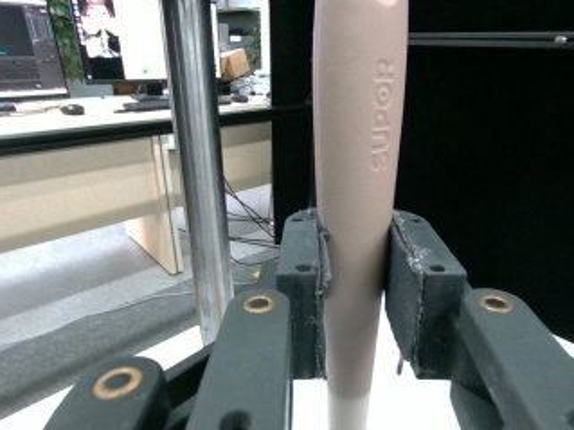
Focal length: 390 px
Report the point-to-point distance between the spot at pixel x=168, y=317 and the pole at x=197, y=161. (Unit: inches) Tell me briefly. Best guess: 62.7 inches.
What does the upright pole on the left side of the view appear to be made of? The upright pole appears to be made of shiny, polished metal.
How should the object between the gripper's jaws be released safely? Support it before opening the jaws.
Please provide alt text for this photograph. A dark robotic gripper holds a beige object upright in front of an office area with desks and computer monitors.
